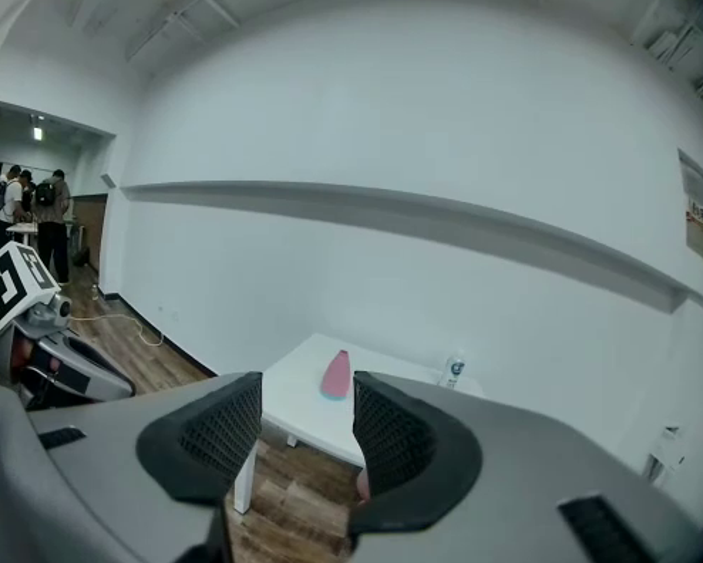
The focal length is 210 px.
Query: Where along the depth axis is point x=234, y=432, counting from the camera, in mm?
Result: It's 72 millimetres away.
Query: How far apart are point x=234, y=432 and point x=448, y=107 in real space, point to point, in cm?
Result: Around 116.3 centimetres, point to point.
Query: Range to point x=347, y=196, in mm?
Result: Roughly 1036 millimetres.
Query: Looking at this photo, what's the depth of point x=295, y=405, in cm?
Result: Roughly 52.3 centimetres from the viewpoint.
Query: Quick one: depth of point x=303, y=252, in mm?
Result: Approximately 1113 millimetres.
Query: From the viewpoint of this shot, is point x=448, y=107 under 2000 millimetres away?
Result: Yes.
